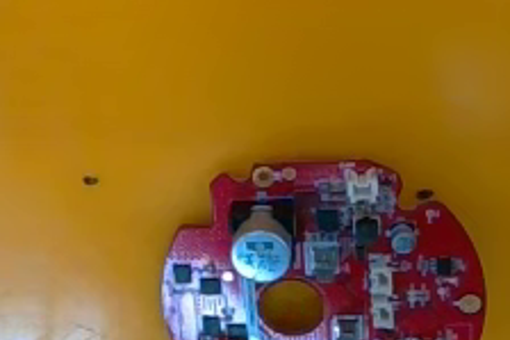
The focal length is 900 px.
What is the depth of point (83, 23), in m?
0.23
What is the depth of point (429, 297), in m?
0.25
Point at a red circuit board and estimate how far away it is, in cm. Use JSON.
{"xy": [420, 306], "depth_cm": 25.1}
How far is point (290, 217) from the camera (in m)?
0.24
